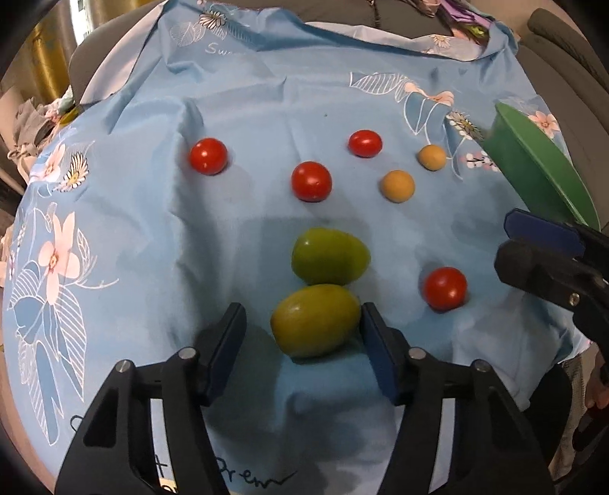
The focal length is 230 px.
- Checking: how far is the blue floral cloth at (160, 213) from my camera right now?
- About 12.5 centimeters.
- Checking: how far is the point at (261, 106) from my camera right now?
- About 21.4 centimeters.
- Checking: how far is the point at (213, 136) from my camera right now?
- About 19.7 centimeters.
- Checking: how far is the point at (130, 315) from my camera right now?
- About 11.4 centimeters.
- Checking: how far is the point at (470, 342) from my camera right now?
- About 9.5 centimeters.
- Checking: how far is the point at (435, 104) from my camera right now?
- About 20.6 centimeters.
